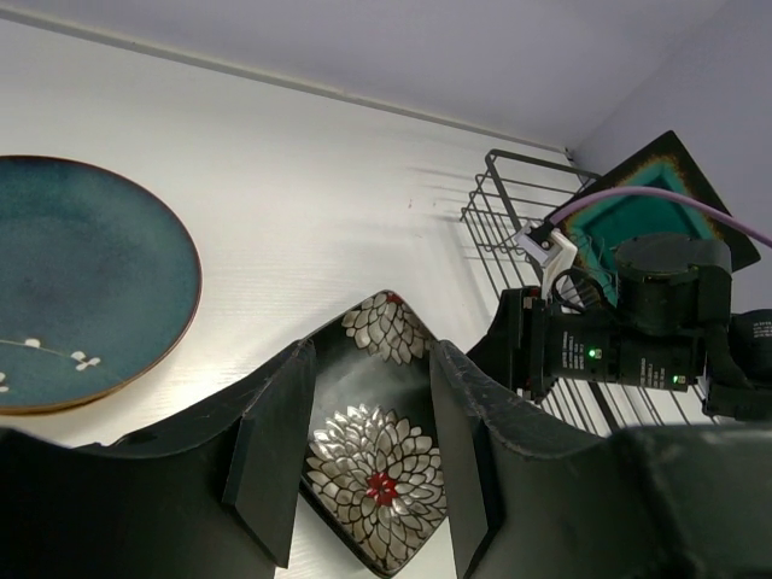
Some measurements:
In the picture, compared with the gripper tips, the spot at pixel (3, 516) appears lower.
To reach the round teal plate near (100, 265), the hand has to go left.
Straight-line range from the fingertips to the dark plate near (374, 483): 29 cm.
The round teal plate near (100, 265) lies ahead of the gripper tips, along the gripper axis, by 17 cm.
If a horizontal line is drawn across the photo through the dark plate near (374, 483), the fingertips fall above it.
